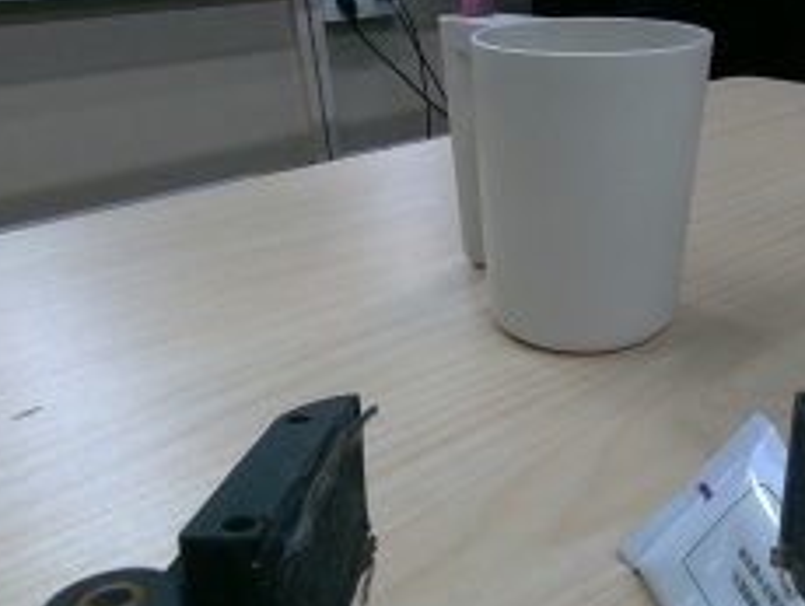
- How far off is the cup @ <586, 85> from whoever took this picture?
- 204 mm
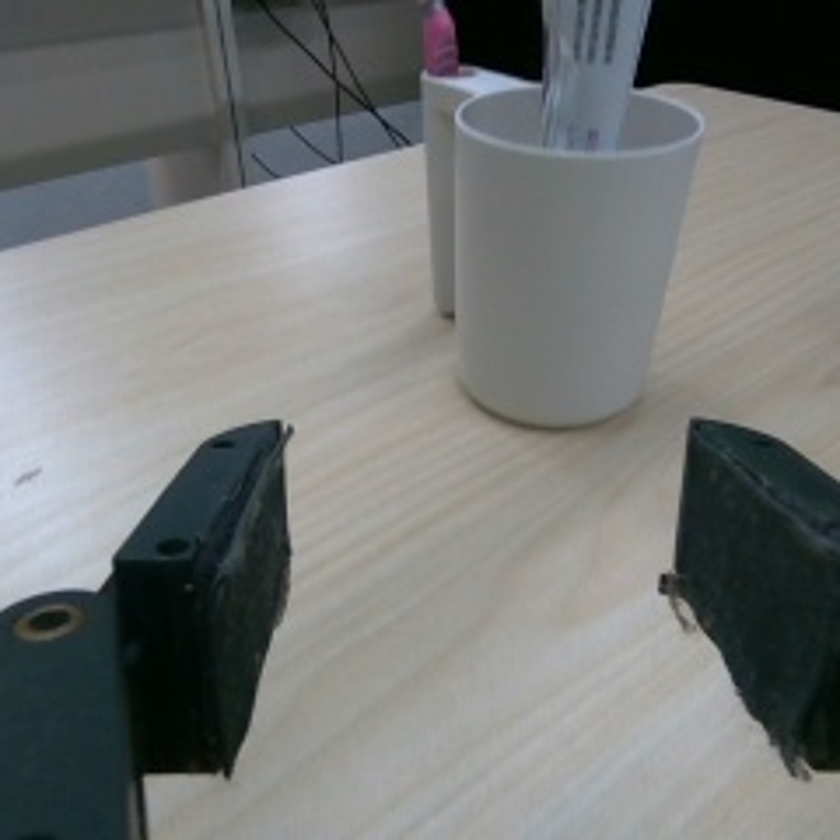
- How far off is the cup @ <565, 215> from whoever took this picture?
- 215 mm
